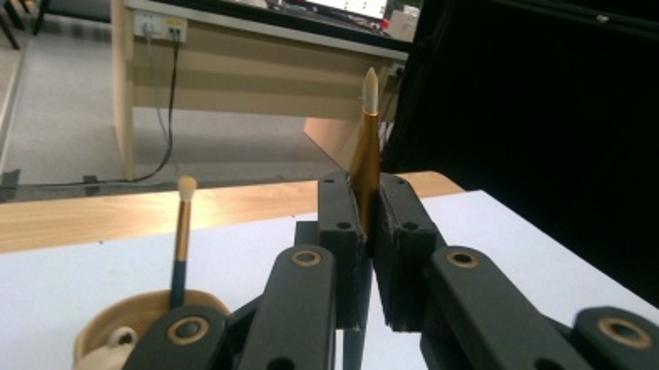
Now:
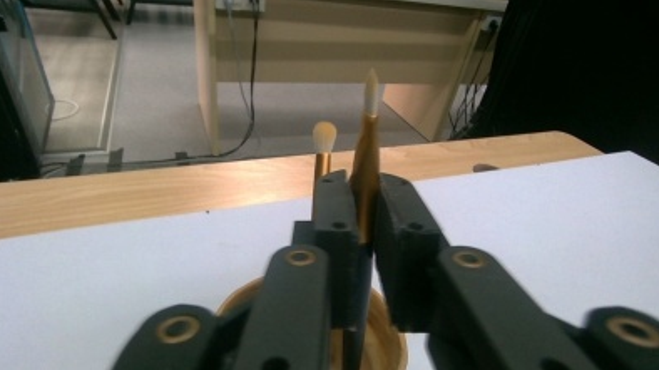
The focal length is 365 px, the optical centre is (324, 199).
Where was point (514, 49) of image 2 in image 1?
[414, 95]
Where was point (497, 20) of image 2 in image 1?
[402, 68]
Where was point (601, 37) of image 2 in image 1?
[478, 92]
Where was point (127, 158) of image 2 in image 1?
[25, 180]
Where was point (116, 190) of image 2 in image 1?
[5, 221]
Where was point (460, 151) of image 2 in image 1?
hidden
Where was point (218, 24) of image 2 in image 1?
[136, 50]
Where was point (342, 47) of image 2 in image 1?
[262, 81]
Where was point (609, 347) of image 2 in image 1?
on the gripper
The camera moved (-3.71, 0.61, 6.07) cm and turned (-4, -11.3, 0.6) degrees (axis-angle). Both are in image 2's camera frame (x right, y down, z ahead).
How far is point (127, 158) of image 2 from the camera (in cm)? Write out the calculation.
Same point in image 1: (25, 180)
Lens distortion: small
Without the rotation = (25, 180) rotated by (4, 11.3, -0.6) degrees = (128, 161)
Parallax in y = 161 - 158 = 3 px, too small to triangulate
Depth by eye: about 154.0 cm
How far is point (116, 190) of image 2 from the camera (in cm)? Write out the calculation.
Same point in image 1: (5, 221)
Lens distortion: small
Without the rotation = (5, 221) rotated by (4, 11.3, -0.6) degrees = (115, 197)
Parallax in y = 197 - 190 = 7 px, too small to triangulate
Depth by eye: about 33.5 cm
